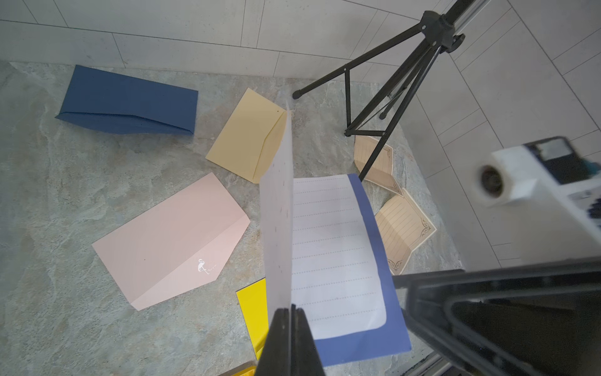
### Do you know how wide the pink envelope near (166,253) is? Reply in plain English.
The width across the pink envelope near (166,253) works out to 0.154 meters.

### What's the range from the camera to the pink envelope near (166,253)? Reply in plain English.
The depth of the pink envelope near (166,253) is 0.353 meters.

